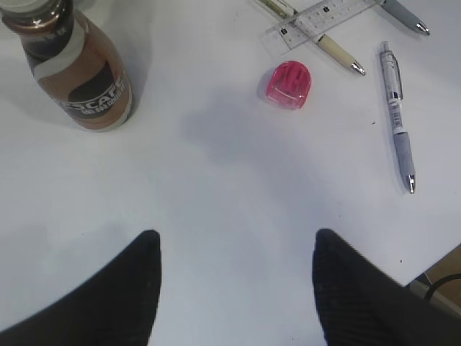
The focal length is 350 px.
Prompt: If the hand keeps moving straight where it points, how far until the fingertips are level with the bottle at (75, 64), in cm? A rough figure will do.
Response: 12 centimeters

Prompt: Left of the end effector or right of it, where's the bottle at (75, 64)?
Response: Left

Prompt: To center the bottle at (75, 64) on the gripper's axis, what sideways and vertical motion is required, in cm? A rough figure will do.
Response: 10 centimeters to the left and 5 centimeters up

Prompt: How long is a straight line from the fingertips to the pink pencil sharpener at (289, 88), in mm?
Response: 228 millimeters

